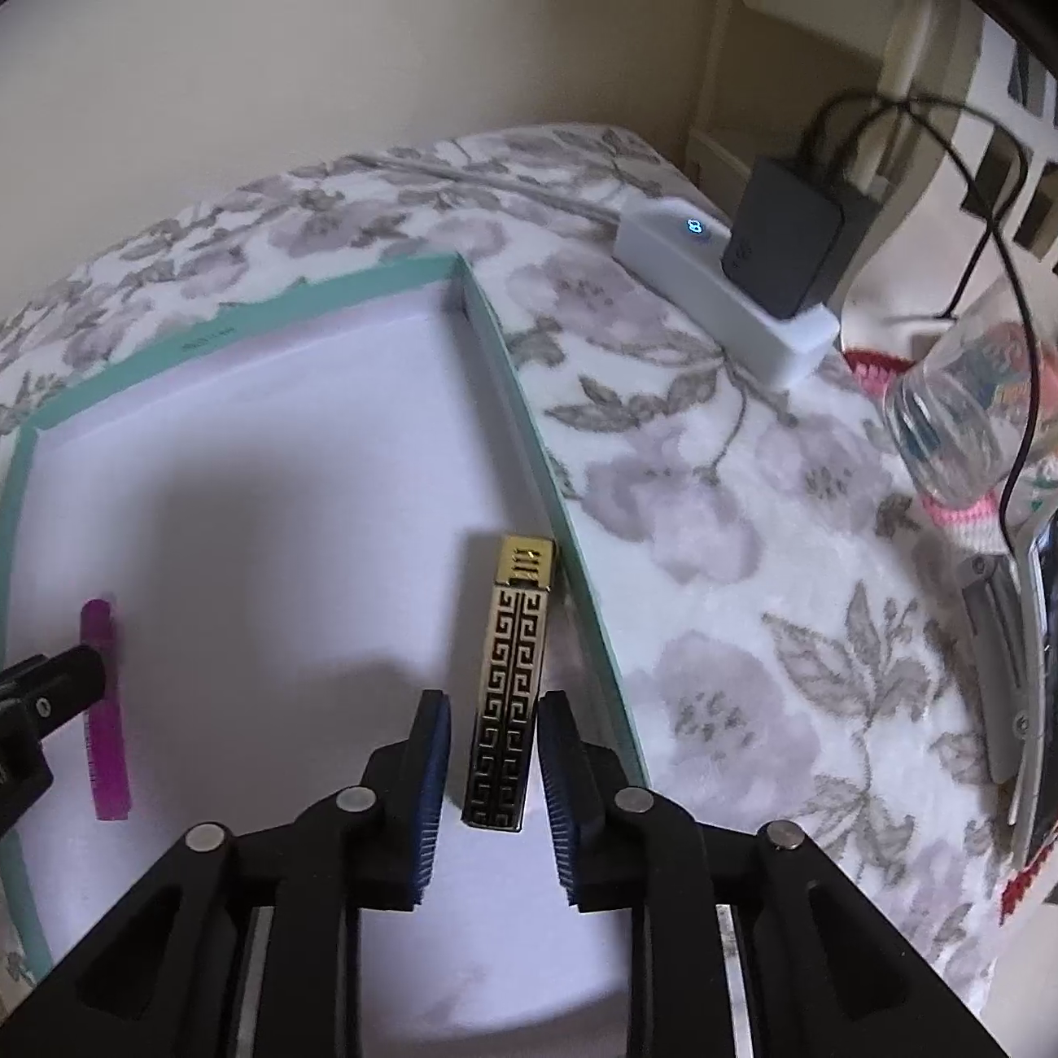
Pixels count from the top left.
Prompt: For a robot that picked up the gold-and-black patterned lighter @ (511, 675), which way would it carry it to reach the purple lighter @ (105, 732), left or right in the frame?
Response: Left.

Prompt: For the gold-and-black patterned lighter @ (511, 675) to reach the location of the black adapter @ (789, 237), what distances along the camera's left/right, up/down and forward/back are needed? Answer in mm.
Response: 106 millimetres to the right; 151 millimetres up; 3 millimetres forward.

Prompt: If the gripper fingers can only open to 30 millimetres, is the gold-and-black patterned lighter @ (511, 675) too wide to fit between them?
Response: No.

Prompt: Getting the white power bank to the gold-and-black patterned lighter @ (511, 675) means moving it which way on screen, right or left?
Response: Left.

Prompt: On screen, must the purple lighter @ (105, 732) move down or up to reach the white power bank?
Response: Up.

